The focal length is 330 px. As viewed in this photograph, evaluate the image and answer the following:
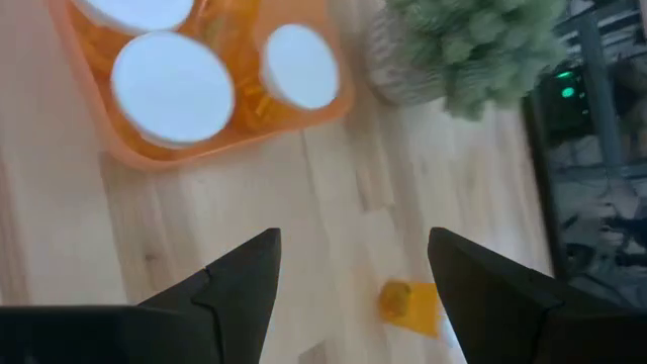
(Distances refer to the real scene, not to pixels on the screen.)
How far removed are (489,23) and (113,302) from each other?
274mm

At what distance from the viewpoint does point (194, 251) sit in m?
0.190

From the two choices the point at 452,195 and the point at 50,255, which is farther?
the point at 452,195

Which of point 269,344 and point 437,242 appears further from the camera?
point 269,344

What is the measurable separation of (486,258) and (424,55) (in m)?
0.182

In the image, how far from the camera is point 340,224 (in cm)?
26.1

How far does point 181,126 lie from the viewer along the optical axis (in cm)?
12.8

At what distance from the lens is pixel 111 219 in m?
0.167

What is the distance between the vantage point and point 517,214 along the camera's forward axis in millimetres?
464

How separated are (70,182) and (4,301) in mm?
56

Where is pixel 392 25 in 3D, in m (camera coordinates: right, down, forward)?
(0.053, -0.123, 0.253)

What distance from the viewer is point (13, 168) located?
0.481ft

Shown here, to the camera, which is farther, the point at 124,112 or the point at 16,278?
the point at 16,278

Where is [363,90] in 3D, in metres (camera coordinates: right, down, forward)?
(0.035, -0.085, 0.297)

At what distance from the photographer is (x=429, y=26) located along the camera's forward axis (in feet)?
0.703

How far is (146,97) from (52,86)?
79 mm

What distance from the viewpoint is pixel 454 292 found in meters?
0.087

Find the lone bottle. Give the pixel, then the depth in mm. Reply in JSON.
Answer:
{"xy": [410, 302], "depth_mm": 262}

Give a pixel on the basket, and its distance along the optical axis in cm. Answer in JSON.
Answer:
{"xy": [233, 137], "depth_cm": 20.7}
